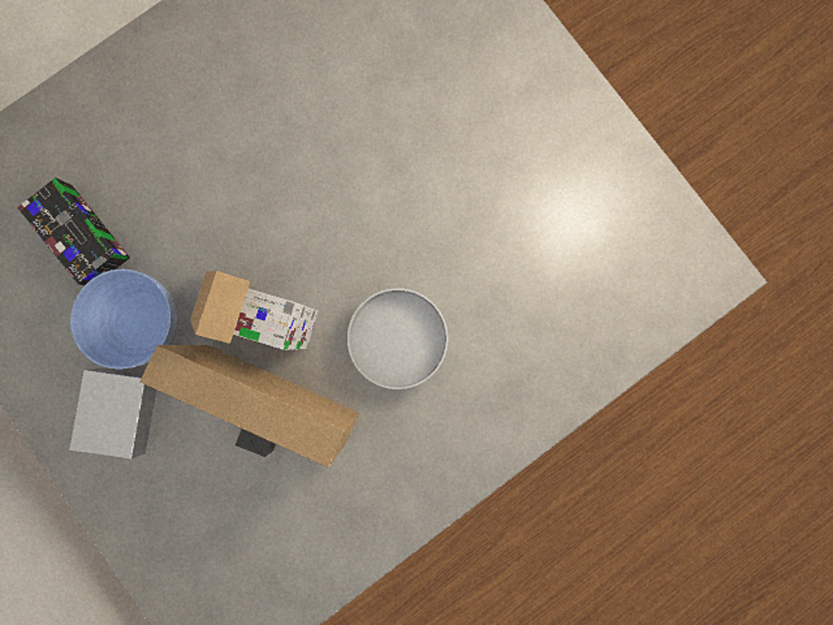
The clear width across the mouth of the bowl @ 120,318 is 12 cm.
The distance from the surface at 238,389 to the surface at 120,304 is 26 cm.
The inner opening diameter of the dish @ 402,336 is 12 cm.
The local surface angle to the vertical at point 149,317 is 90 degrees.
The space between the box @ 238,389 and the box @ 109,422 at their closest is 5 cm.
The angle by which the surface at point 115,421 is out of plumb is 90 degrees.
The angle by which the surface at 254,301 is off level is 0 degrees.
